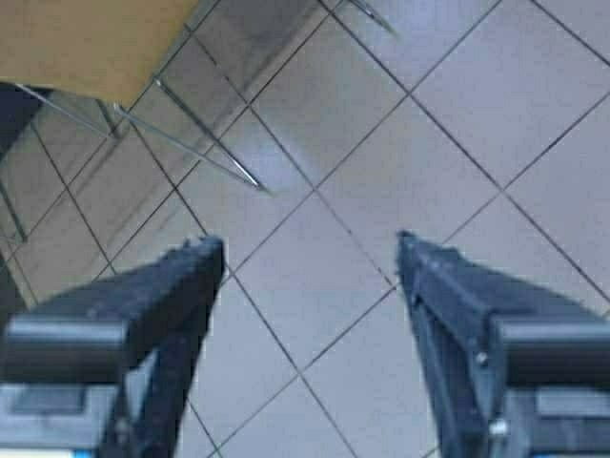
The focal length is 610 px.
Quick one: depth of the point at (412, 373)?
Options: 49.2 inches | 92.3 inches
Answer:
49.2 inches
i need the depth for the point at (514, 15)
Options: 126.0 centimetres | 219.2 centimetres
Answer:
126.0 centimetres
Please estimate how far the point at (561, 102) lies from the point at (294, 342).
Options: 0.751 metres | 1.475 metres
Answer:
0.751 metres
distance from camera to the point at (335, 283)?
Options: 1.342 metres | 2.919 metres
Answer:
1.342 metres
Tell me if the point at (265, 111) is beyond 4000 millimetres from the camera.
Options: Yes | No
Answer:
No
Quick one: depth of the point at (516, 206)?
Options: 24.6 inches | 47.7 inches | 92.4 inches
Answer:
47.7 inches
